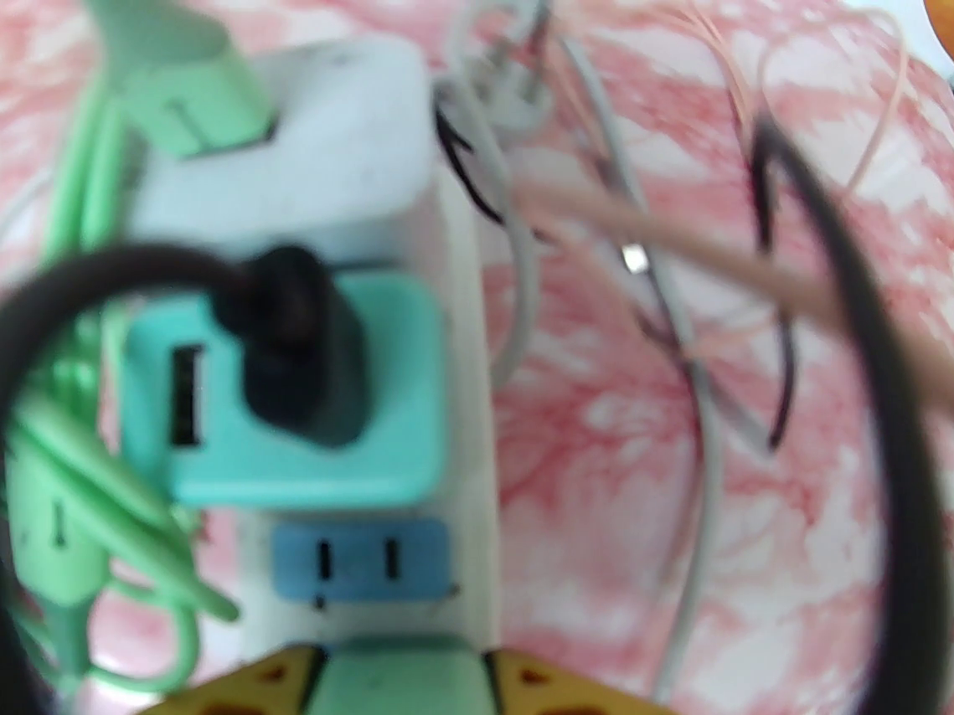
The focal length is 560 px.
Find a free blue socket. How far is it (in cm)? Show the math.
Position in the image: (359, 563)
Opposite edges: (271, 565), (450, 555)
Size in the image = sqrt((450 - 271)^2 + (565 - 555)^2) = 179 px
True size ≈ 2.8 cm
Depth = focal length * true size / size in the image = 560 * 2.8 / 179 = 8.8 cm
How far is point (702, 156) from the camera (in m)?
0.180
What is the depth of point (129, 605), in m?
0.165
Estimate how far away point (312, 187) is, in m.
0.062
